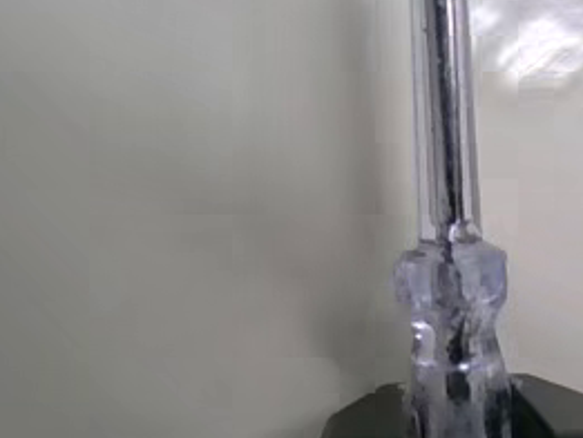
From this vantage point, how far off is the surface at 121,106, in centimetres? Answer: ~10.3 cm
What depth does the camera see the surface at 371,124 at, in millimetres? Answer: ~100 mm
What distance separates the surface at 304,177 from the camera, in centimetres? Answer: ~10.1 cm
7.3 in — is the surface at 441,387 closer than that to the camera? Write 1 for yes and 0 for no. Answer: 1
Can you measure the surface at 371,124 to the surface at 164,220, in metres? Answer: ~0.026 m
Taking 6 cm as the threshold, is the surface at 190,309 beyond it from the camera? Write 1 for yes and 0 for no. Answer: 1
